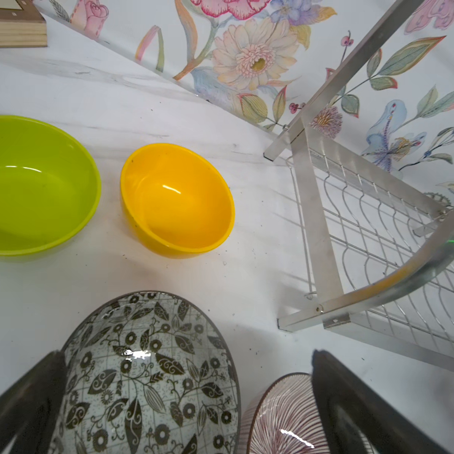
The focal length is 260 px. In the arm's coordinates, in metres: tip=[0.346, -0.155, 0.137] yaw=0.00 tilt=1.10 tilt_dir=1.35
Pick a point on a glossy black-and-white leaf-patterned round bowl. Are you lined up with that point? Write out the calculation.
Glossy black-and-white leaf-patterned round bowl: pixel (151, 396)
Going straight down, the gripper lands at: (121, 389)
Gap right in the picture ≈ 0.023 m
Gap up in the picture ≈ -0.004 m
Picture right, in the arm's axes = (cos(yaw), sin(yaw)) = (cos(0.00), sin(0.00)) = (1.000, 0.000)
Picture up, in the arm's axes = (-sin(yaw), cos(yaw)) = (0.000, 1.000)
Move = gap right * picture right + gap up * picture up = 0.023 * (1.000, 0.000) + (-0.004) * (0.000, 1.000) = (0.023, -0.004) m
Goal = tip + move = (0.346, -0.155) + (0.023, -0.004) = (0.369, -0.159) m
Length of the move = sqrt(0.023^2 + (-0.004)^2) = 0.023 m
Lined up (within 0.02 m)? 0.023 >= 0.02, so no
